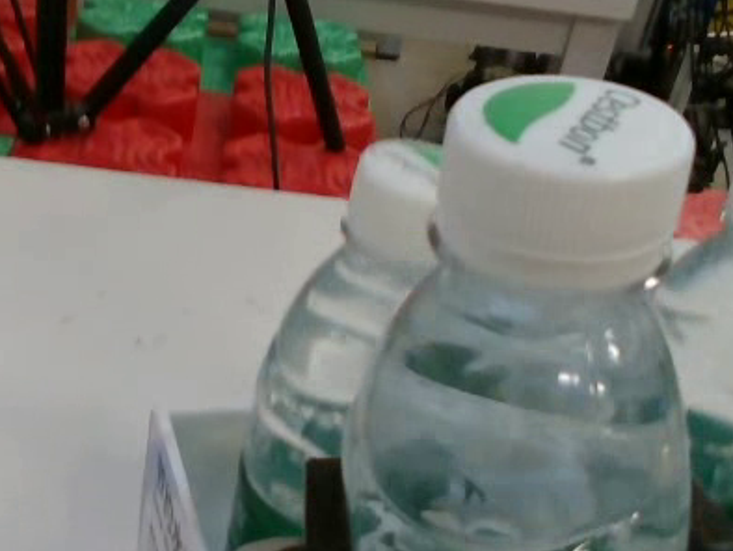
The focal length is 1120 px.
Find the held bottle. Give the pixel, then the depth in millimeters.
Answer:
(518, 434), 149 millimeters

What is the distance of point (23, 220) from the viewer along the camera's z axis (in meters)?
0.608

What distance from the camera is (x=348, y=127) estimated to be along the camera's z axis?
0.936m

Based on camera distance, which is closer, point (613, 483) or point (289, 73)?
point (613, 483)

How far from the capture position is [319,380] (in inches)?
11.05

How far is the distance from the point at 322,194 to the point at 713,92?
6.299 feet

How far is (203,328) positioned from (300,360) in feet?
0.892

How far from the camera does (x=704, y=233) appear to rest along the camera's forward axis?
34.13 inches

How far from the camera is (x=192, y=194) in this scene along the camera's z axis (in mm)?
669

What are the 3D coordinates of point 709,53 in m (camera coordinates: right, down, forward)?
(0.752, -0.489, 2.581)

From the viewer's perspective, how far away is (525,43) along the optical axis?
4.009 feet

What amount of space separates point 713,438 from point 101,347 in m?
0.294

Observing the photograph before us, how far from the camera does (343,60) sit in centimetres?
107.7

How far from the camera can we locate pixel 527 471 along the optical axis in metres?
0.150

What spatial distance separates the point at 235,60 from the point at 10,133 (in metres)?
0.273

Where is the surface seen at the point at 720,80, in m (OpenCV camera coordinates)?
(0.762, -0.419, 2.532)

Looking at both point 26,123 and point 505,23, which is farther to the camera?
point 505,23

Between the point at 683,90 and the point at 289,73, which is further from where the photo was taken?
the point at 683,90
